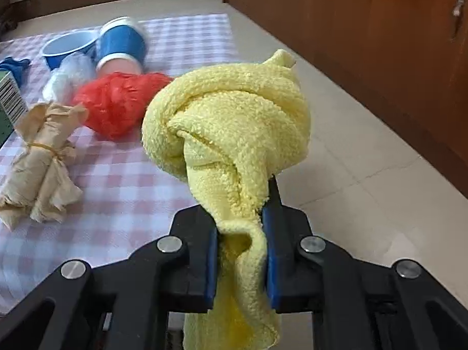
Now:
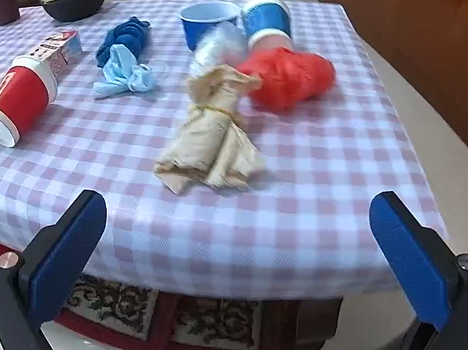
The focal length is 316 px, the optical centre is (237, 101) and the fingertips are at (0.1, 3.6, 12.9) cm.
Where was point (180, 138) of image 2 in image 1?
[9, 176]
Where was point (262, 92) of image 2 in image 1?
[93, 122]
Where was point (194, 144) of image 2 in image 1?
[17, 181]
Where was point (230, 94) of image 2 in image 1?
[53, 129]
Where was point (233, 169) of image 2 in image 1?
[50, 204]
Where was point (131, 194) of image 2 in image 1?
out of view
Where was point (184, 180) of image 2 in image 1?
[15, 216]
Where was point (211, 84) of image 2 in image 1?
[40, 120]
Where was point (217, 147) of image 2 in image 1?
[39, 183]
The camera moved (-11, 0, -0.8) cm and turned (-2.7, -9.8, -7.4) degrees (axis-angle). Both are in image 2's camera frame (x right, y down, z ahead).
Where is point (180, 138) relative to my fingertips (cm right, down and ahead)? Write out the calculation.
In image 1: (9, 176)
Lens distortion: too large to triangulate
Estimated depth ≈ 24.3 cm
Right of the camera = (x − centre x) × depth ÷ focal length = (180 − 237) × 24.3 ÷ 316 = -4.4 cm
Down from the camera = (y − centre y) × depth ÷ focal length = (138 − 101) × 24.3 ÷ 316 = 2.8 cm
From the fingertips = (right, down, depth) − fingertips = (-4.4, 2.8, 24.3) − (0.1, 3.6, 12.9) = (-4.5, -0.8, 11.4) cm
Between the fingers? no
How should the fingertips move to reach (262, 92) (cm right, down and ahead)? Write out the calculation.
In image 1: (93, 122)
Lens distortion: too large to triangulate
Estimated depth ≈ 29.6 cm
Right of the camera = (x − centre x) × depth ÷ focal length = (262 − 237) × 29.6 ÷ 316 = 2.3 cm
Down from the camera = (y − centre y) × depth ÷ focal length = (92 − 101) × 29.6 ÷ 316 = -0.8 cm
From the fingertips = (right, down, depth) − fingertips = (2.3, -0.8, 29.6) − (0.1, 3.6, 12.9) = (2.2, -4.4, 16.7) cm
Between the fingers? no
